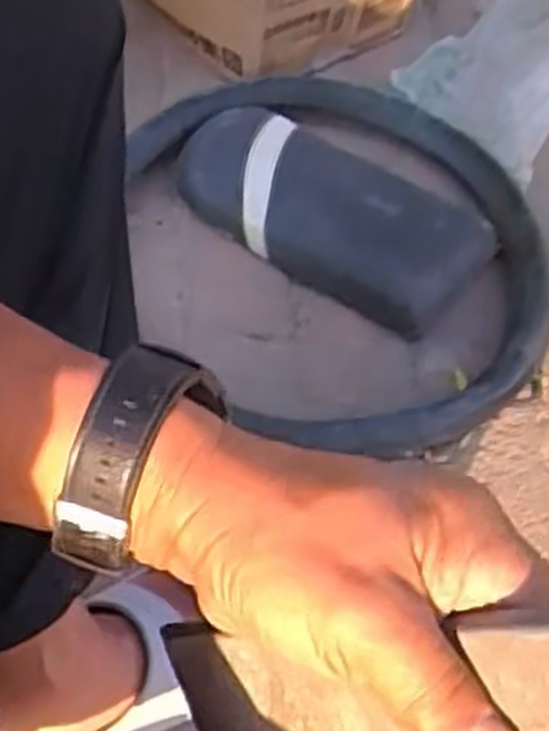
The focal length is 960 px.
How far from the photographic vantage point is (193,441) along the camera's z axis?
0.282 meters

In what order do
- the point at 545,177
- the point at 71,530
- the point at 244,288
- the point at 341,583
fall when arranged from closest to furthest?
the point at 341,583 < the point at 71,530 < the point at 244,288 < the point at 545,177

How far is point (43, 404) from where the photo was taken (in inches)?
10.94

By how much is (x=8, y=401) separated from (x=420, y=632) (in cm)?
13.5

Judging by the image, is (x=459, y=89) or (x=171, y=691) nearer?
(x=171, y=691)

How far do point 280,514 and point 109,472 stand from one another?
0.176ft

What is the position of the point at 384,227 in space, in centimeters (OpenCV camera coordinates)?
(9.6, -12.0, 88.4)

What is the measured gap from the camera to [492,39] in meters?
1.047

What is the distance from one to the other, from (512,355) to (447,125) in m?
0.283

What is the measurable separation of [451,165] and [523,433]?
0.293 meters

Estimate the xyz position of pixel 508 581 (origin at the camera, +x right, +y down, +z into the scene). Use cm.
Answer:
(6.6, 6.2, 27.3)

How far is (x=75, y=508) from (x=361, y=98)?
80.9cm

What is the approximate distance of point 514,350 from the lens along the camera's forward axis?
2.679 ft

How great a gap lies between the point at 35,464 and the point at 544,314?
2.118ft

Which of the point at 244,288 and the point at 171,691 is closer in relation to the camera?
the point at 171,691

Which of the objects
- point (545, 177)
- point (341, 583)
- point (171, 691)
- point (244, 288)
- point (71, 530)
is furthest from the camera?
point (545, 177)

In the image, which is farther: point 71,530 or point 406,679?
point 71,530

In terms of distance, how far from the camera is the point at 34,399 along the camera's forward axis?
0.910 feet

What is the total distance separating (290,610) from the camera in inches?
10.37

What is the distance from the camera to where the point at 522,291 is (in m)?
0.864

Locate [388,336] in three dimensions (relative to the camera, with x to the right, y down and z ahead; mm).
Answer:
(98, -24, 854)

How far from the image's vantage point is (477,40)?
3.462 feet

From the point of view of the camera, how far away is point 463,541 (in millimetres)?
276
